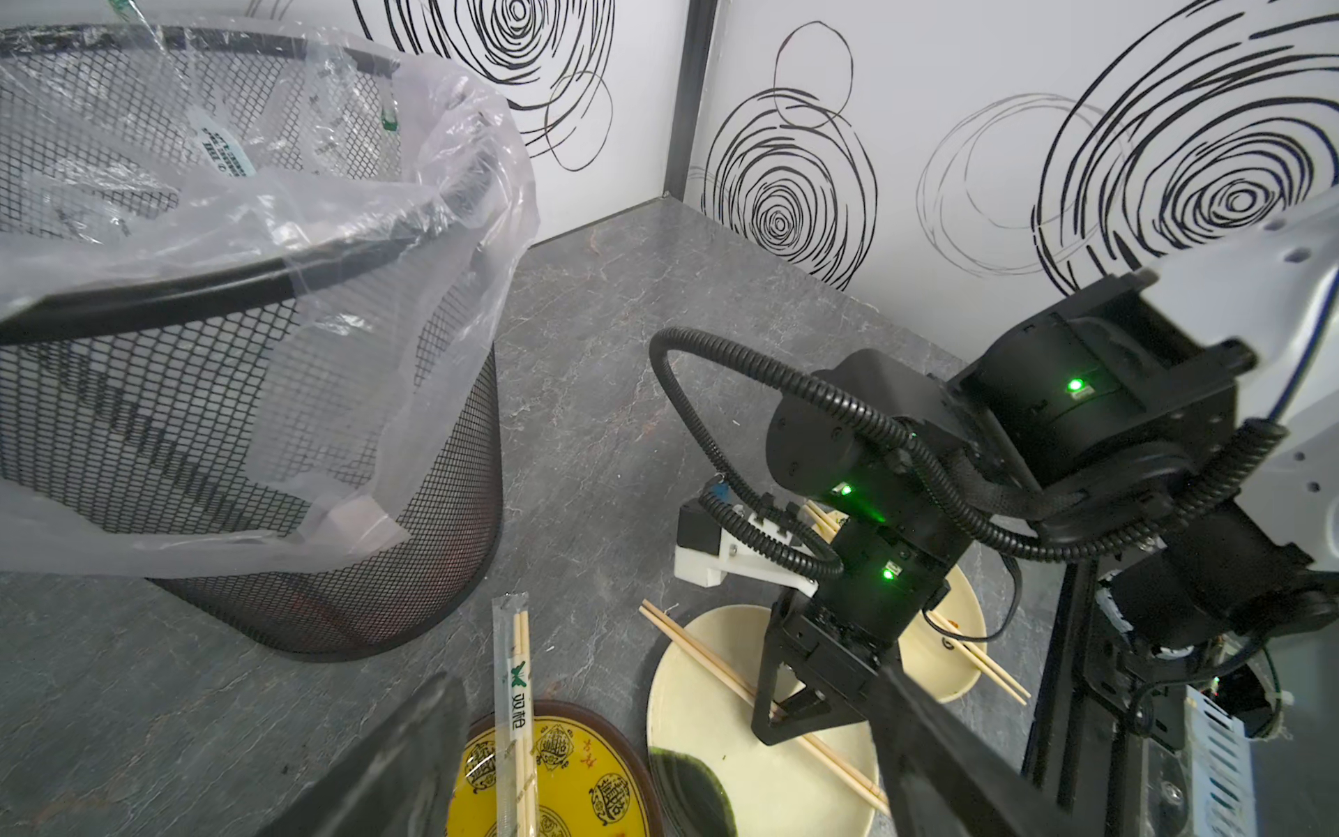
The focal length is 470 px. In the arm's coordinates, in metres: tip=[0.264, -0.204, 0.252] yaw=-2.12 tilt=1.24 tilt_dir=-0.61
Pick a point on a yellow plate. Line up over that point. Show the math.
Yellow plate: pixel (579, 787)
Where the gripper would land: (599, 826)
Offset right in the image ≈ -0.013 m
Offset up in the image ≈ 0.017 m
Image right, in the arm's axes = (cos(yaw), sin(yaw)) = (cos(-2.12), sin(-2.12)) = (-0.522, -0.853)
Image up, in the arm's axes = (-sin(yaw), cos(yaw)) = (0.853, -0.522)
Move = offset right × image right + offset up × image up = -0.013 × (-0.522, -0.853) + 0.017 × (0.853, -0.522) = (0.021, 0.002) m
New position = tip + move = (0.264, -0.204) + (0.021, 0.002) = (0.285, -0.202) m
Length of the move = √(0.021² + 0.002²) = 0.021 m
Already lined up (within 0.02 m)? 0.021 ≥ 0.02, so no
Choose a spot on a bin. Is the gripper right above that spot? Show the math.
Bin: pixel (145, 448)
Where the gripper would land: (599, 826)
Offset right in the image ≈ -0.150 m
Offset up in the image ≈ 0.062 m
Image right, in the arm's axes = (cos(yaw), sin(yaw)) = (cos(-2.12), sin(-2.12)) = (-0.522, -0.853)
Image up, in the arm's axes = (-sin(yaw), cos(yaw)) = (0.853, -0.522)
Move = offset right × image right + offset up × image up = -0.150 × (-0.522, -0.853) + 0.062 × (0.853, -0.522) = (0.131, 0.096) m
New position = tip + move = (0.264, -0.204) + (0.131, 0.096) = (0.395, -0.108) m
Length of the move = √(0.131² + 0.096²) = 0.162 m
Lined up (within 0.02 m)? 0.162 ≥ 0.02, so no
